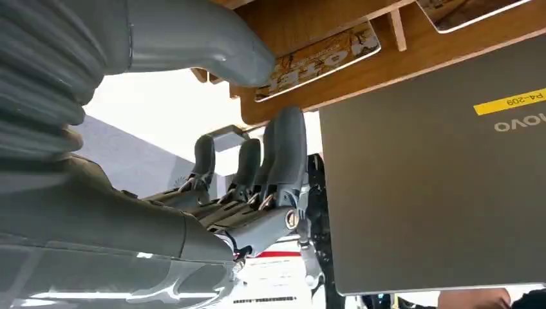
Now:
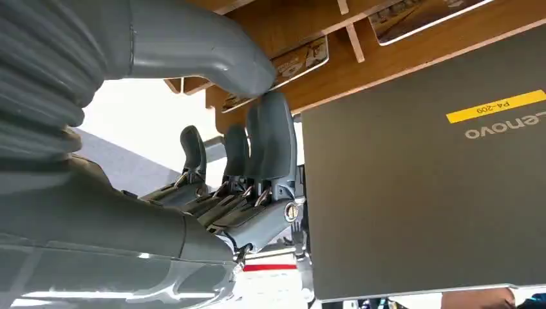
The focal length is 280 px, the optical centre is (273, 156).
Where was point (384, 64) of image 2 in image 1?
[428, 54]
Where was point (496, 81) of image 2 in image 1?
[528, 71]
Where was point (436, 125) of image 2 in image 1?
[462, 118]
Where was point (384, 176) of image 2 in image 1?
[407, 169]
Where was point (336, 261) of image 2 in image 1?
[358, 255]
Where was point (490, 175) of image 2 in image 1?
[522, 170]
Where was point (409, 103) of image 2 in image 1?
[433, 95]
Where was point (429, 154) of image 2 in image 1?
[455, 148]
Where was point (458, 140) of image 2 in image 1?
[487, 133]
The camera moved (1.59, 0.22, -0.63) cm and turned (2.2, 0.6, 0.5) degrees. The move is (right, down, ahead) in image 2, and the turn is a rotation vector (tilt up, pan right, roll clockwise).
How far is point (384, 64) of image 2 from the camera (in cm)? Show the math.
Same point in image 1: (428, 54)
Lens distortion: small
With the camera's turn undone = (428, 54) rotated by (-2.2, -0.6, -0.5) degrees = (421, 65)
Disparity in x = 421 - 384 = 37 px
Pixels from centre = 421 - 273 = 148 px
Depth = (focal length * move right - pixels from centre * move ahead) / disparity = (280 * 1.59 - 148 * (-0.63)) / 37 = (445.2 - (-93.24)) / 37 = 538.44 / 37 = 14.6 cm
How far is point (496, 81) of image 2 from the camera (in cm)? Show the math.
Same point in image 1: (528, 71)
Lens distortion: small
With the camera's turn undone = (528, 71) rotated by (-2.2, -0.6, -0.5) degrees = (519, 81)
Disparity in x = 519 - 496 = 23 px
Pixels from centre = 519 - 273 = 246 px
Depth = (focal length * move right - pixels from centre * move ahead) / disparity = (280 * 1.59 - 246 * (-0.63)) / 23 = (445.2 - (-154.98)) / 23 = 600.18 / 23 = 26.1 cm
